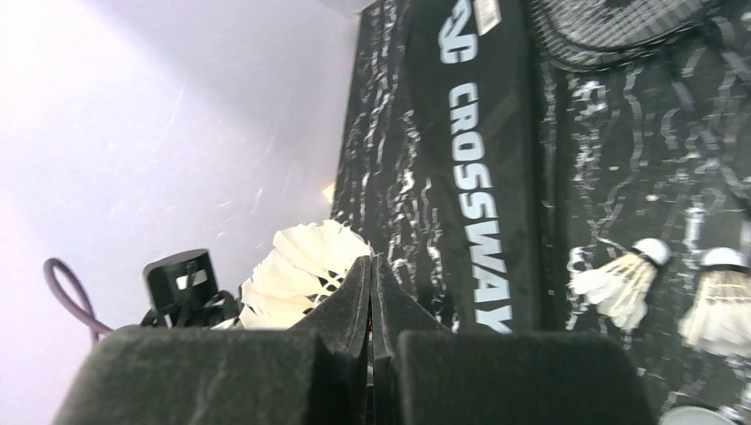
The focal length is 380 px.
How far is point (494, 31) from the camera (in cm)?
54.0
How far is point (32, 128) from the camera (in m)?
0.582
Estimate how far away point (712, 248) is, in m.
0.329
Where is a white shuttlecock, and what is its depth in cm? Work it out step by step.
Position in the image: (611, 285)
Edge pixels: (598, 310), (653, 238)
Size in pixels = sqrt((653 - 598)**2 + (310 - 238)**2) = 91 px
Real size ~ 8.9 cm
Depth = focal length * real size / size in pixels = 380 * 8.9 / 91 = 37.2 cm
